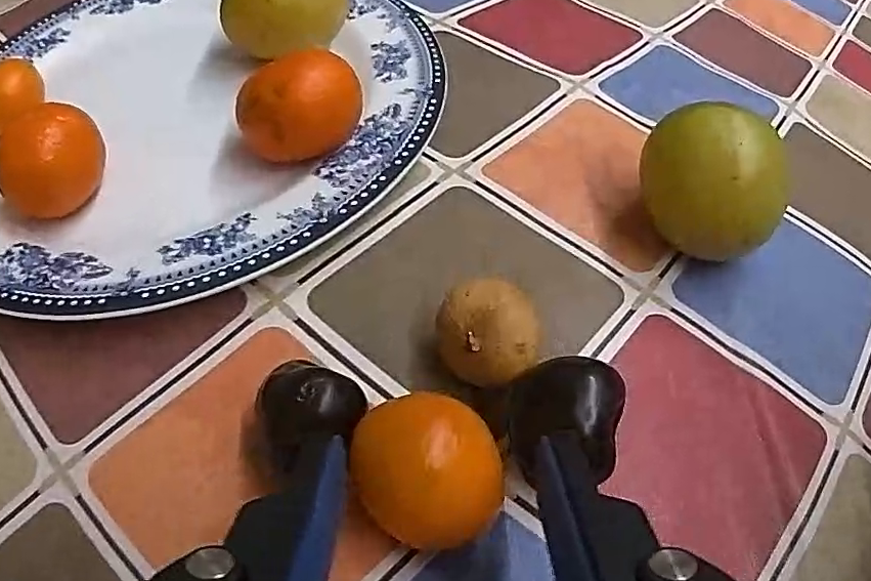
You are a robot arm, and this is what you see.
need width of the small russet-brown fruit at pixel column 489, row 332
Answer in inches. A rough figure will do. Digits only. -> 1
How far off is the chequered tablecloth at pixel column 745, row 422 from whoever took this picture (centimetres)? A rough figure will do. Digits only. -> 16
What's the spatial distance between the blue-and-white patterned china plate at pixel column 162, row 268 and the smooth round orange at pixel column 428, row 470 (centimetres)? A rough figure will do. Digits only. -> 10
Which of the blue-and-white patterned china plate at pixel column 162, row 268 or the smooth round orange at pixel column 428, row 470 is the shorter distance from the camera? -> smooth round orange
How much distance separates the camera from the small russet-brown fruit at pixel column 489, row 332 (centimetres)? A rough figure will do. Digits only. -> 14
